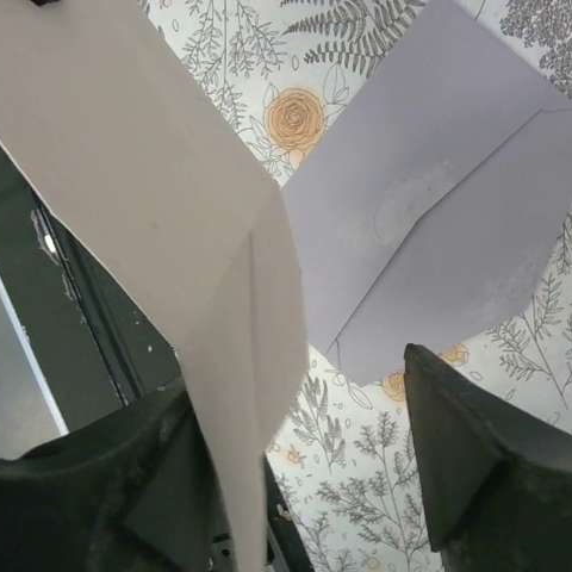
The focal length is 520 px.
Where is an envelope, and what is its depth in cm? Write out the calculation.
Location: (431, 187)
Edge pixels: (322, 351), (539, 74)
Span in the image = √((539 − 322)² + (351 − 74)²) = 352 px
True span ≈ 21.8 cm
Distance from the camera = focal length × true span ÷ span in the image = 520 × 21.8 ÷ 352 = 32.2 cm
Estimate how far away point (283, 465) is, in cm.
37.5
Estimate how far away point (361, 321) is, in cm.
34.6
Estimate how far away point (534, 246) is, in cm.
31.5
